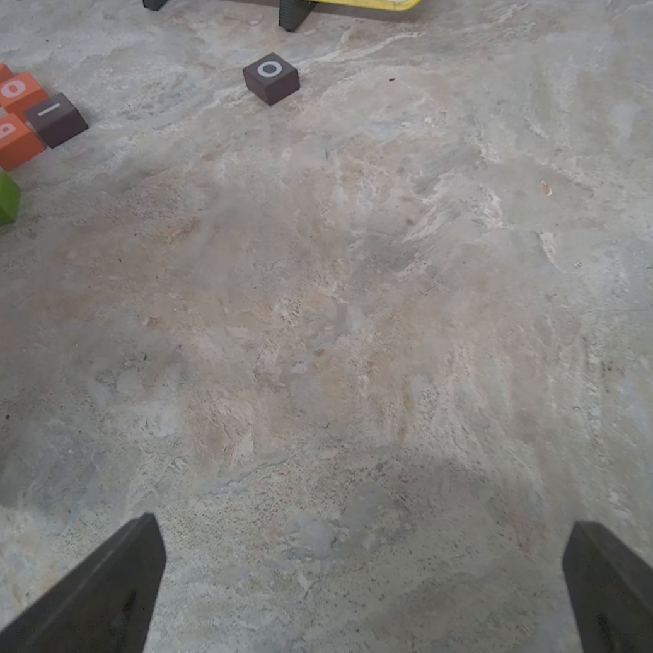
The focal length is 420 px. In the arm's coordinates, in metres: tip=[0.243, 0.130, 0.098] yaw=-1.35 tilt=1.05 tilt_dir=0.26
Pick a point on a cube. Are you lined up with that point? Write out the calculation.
Cube: at (54, 118)
Spot straight below the gripper: (379, 566)
Offset right in the image ≈ -0.228 m
Offset up in the image ≈ 0.257 m
Image right, in the arm's axes = (cos(yaw), sin(yaw)) = (cos(-1.35), sin(-1.35)) = (0.219, -0.976)
Image up, in the arm's axes = (-sin(yaw), cos(yaw)) = (0.976, 0.219)
Move = offset right × image right + offset up × image up = -0.228 × (0.219, -0.976) + 0.257 × (0.976, 0.219) = (0.201, 0.279) m
New position = tip + move = (0.243, 0.130) + (0.201, 0.279) = (0.444, 0.409) m
Length of the move = √(0.201² + 0.279²) = 0.344 m
Lined up (within 0.02 m)? 0.344 ≥ 0.02, so no
